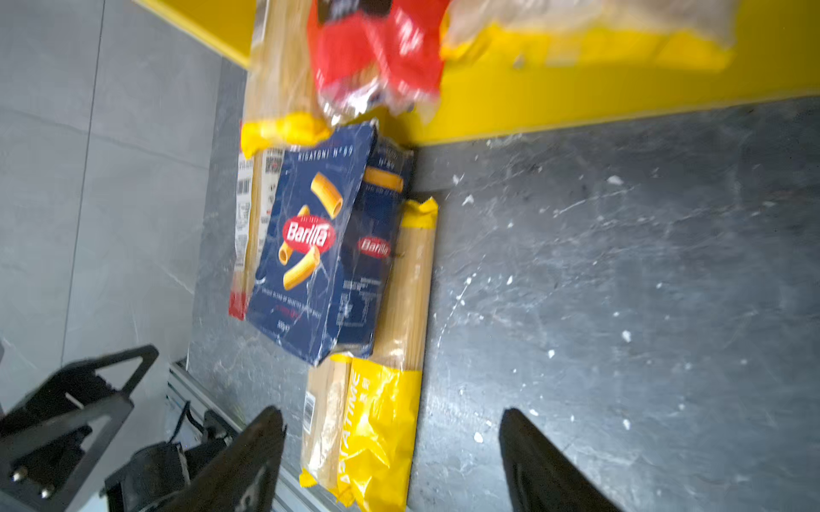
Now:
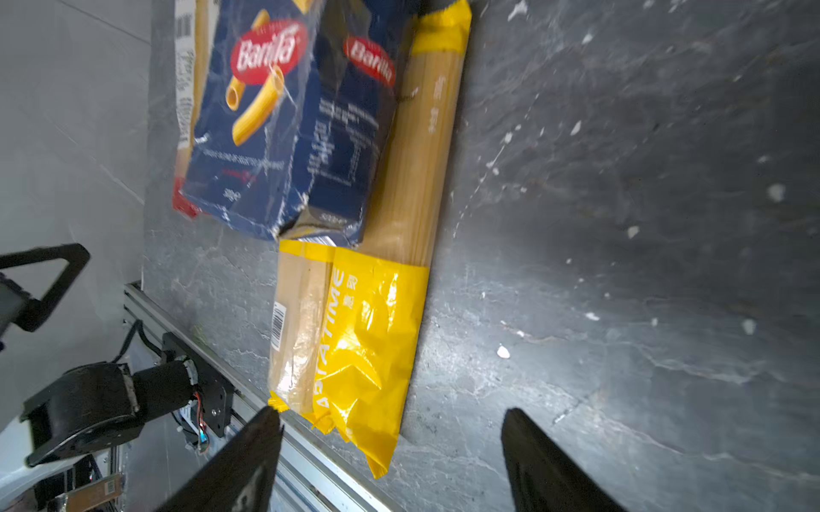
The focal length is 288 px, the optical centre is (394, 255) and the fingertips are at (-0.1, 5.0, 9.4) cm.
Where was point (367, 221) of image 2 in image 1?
[375, 338]
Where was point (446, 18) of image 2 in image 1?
[421, 208]
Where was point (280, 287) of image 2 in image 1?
[310, 380]
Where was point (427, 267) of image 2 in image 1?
[420, 370]
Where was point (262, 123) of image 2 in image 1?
[304, 279]
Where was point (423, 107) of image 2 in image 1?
[410, 263]
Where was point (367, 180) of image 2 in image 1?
[374, 318]
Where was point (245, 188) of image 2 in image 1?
[293, 323]
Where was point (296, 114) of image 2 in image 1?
[328, 286]
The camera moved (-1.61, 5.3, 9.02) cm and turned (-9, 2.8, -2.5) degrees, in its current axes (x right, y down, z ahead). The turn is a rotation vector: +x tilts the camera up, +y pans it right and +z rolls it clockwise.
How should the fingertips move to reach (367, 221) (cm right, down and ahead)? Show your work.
Same point in image 1: (375, 338)
Lens distortion: small, but non-square pixels can throw off triangulation
Depth by eye ≈ 20.7 cm
Right of the camera = (x - centre x) · depth / focal length = (367 - 394) · 20.7 / 288 = -1.9 cm
Down from the camera = (y - centre y) · depth / focal length = (221 - 255) · 20.7 / 288 = -2.4 cm
From the fingertips = (right, down, depth) - fingertips = (-1.9, -2.4, 20.7) - (-0.1, 5.0, 9.4) = (-1.8, -7.4, 11.3) cm
Would closing now pinch that exact spot? no
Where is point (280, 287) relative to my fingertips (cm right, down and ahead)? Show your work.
Same point in image 1: (310, 380)
Lens distortion: small, but non-square pixels can throw off triangulation
Depth by eye ≈ 27.3 cm
Right of the camera ≈ -10.7 cm
Down from the camera ≈ 2.8 cm
From the fingertips = (right, down, depth) - fingertips = (-10.7, 2.8, 27.3) - (-0.1, 5.0, 9.4) = (-10.6, -2.2, 17.9) cm
Would closing now pinch that exact spot? no
